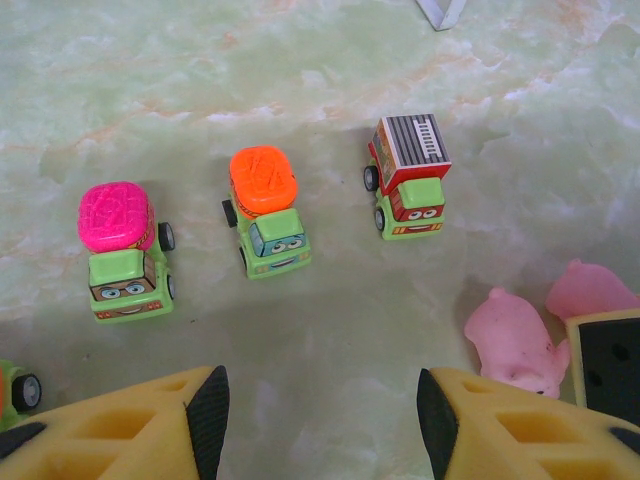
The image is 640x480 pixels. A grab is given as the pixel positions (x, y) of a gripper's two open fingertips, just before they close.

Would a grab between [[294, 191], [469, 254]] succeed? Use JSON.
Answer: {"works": false, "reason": "slips"}

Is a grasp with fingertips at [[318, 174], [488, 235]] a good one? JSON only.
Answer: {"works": true}

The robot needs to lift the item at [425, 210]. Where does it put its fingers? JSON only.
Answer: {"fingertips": [[352, 197], [448, 184]]}

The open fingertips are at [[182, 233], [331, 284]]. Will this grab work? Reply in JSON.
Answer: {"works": false, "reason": "slips"}

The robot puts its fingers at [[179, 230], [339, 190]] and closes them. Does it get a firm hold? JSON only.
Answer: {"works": true}

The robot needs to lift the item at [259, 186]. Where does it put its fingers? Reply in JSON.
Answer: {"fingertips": [[210, 238], [319, 209]]}

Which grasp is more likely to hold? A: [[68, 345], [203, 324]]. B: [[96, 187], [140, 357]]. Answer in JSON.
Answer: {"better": "B", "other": "slips"}

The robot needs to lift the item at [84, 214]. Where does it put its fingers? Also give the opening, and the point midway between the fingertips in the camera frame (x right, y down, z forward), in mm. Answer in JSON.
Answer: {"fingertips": [[72, 267], [198, 252]], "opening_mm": 51, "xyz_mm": [-78, 9, 166]}

